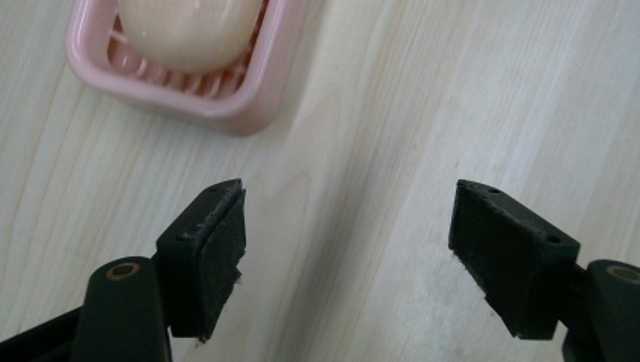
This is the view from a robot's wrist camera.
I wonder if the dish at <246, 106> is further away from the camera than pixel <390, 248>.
No.
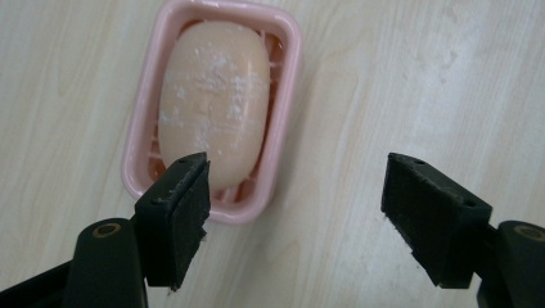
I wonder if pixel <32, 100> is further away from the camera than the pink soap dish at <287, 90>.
Yes.
